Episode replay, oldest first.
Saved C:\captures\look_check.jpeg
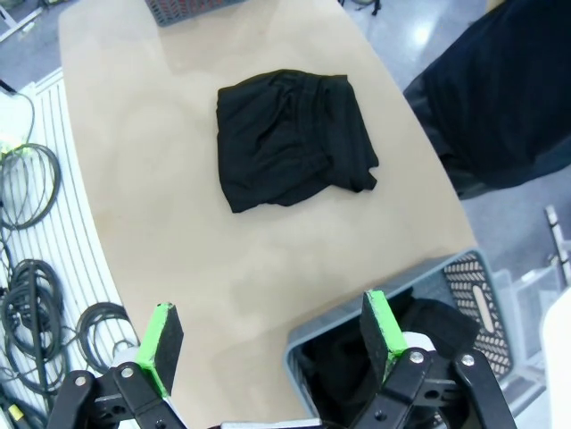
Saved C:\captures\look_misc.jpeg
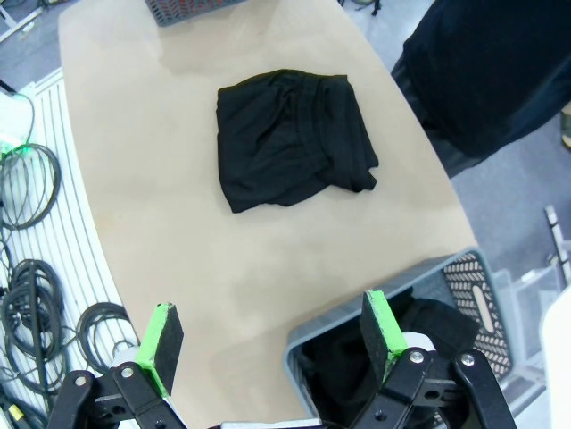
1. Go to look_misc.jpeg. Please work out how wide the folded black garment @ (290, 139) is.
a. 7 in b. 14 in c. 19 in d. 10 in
d.
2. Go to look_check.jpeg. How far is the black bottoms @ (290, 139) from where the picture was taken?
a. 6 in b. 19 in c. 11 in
b.
